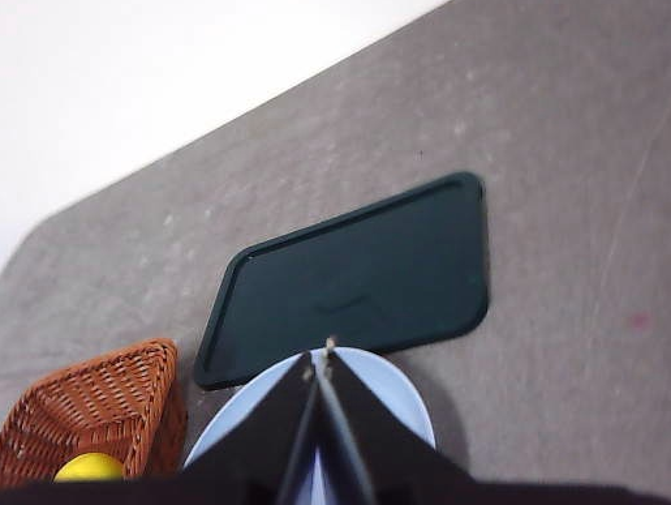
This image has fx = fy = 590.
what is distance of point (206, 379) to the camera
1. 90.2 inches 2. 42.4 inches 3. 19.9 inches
3.
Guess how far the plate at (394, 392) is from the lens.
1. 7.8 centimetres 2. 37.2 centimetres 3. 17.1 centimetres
2.
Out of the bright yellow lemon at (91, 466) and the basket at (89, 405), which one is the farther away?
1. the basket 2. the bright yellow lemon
1.
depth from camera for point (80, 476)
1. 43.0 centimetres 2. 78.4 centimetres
1.
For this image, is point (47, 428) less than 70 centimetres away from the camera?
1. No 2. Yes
2.
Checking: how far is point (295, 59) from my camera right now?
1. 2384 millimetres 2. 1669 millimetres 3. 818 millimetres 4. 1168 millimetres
3.
